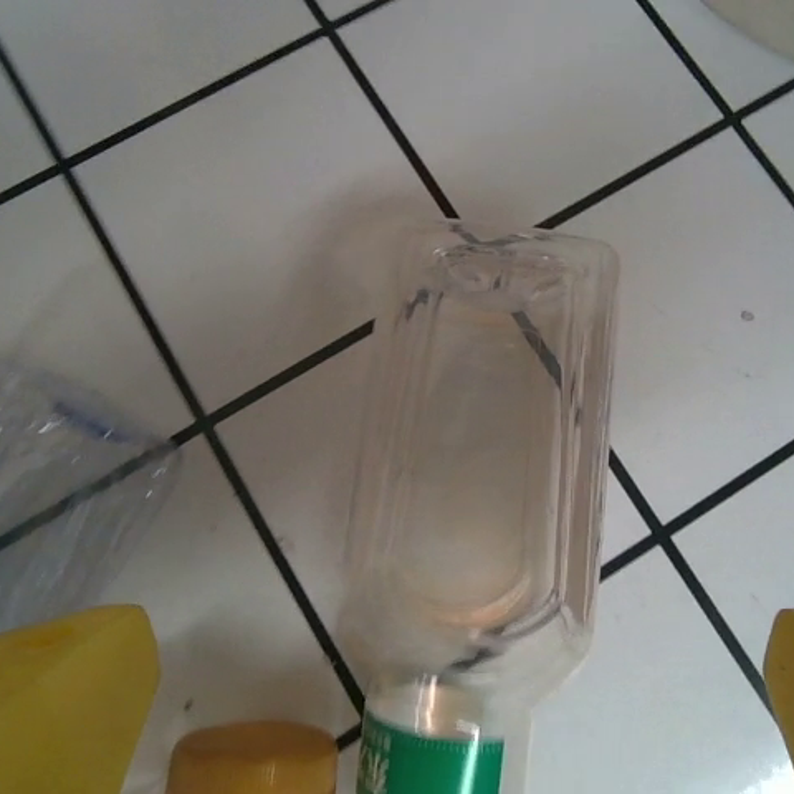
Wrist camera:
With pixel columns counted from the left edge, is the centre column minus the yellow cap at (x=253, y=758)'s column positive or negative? positive
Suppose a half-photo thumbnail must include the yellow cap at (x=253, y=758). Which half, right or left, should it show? left
